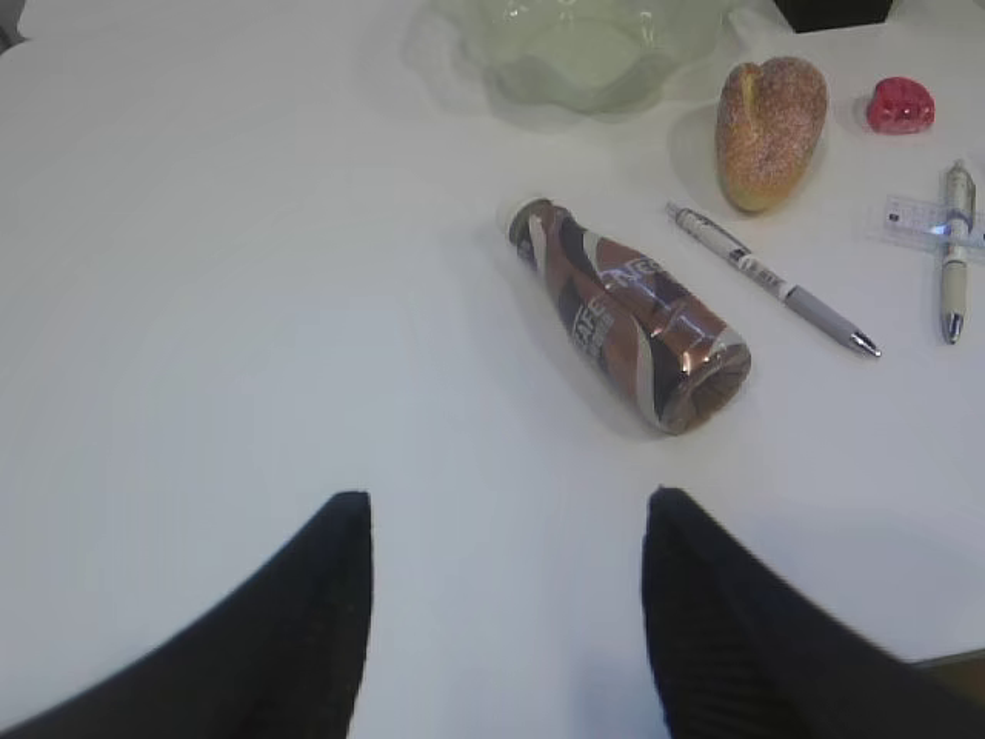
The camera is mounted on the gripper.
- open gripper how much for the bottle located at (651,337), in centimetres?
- Around 5.6 centimetres
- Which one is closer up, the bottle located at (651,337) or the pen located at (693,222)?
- The bottle
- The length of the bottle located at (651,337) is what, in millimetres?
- Around 153 millimetres
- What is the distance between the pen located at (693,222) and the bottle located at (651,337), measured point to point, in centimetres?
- Around 13.6 centimetres
